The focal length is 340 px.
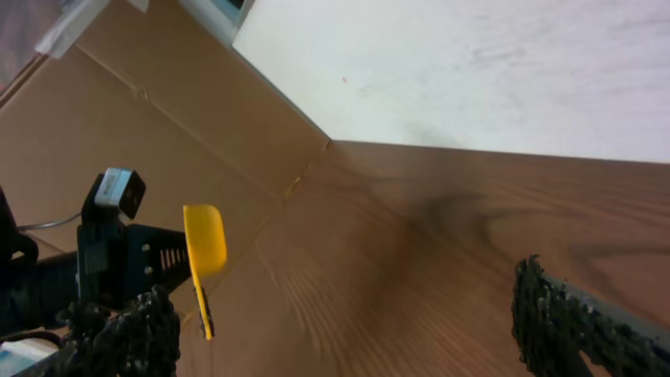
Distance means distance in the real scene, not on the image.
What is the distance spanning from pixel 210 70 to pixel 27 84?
34.9 centimetres

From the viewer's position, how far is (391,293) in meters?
0.419

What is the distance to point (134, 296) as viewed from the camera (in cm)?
27.7

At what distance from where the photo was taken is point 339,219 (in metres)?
0.631

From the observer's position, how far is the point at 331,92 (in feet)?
2.127

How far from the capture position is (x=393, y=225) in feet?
1.645

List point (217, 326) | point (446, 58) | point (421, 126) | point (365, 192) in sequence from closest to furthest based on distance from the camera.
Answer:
point (446, 58) → point (421, 126) → point (365, 192) → point (217, 326)

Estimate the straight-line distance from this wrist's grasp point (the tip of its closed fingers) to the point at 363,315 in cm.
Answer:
36.0

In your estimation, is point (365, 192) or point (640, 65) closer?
point (640, 65)

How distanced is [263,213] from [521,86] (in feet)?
2.303

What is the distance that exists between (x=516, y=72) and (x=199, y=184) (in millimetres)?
720

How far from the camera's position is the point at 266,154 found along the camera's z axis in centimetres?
87.3

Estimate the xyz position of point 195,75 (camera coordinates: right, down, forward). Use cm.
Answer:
(-31.4, -25.5, 77.8)

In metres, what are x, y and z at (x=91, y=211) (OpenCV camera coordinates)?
(-0.210, 0.021, 0.294)

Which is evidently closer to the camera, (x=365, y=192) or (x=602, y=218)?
(x=602, y=218)

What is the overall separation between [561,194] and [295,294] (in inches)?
16.28

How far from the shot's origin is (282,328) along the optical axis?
0.541 metres

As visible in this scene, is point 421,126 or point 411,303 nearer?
point 411,303

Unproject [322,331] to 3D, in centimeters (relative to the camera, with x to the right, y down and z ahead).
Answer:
(-1.2, 19.9, 46.6)

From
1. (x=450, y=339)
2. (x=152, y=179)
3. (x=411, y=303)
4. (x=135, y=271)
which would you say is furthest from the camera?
(x=152, y=179)

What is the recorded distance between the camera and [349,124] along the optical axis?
0.732 metres

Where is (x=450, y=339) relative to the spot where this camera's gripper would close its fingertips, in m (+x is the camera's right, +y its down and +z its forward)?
(0.115, 0.113, 0.230)

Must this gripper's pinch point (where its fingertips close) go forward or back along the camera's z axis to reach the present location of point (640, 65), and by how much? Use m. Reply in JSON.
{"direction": "forward", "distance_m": 0.140}

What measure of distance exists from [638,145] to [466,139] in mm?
198

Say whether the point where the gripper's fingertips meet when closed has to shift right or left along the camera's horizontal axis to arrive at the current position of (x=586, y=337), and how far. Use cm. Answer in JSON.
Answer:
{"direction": "right", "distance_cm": 5.1}

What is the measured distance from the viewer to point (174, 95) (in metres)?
0.768

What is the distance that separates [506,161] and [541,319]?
15.20 inches
